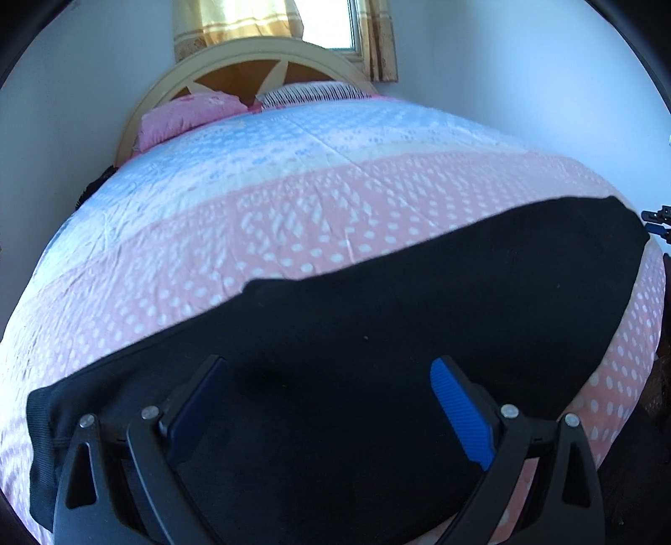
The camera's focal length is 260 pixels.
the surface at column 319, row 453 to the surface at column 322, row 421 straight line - 1.5 cm
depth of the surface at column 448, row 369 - 9.0 cm
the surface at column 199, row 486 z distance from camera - 8.2 cm
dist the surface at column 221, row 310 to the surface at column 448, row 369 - 13.7 cm
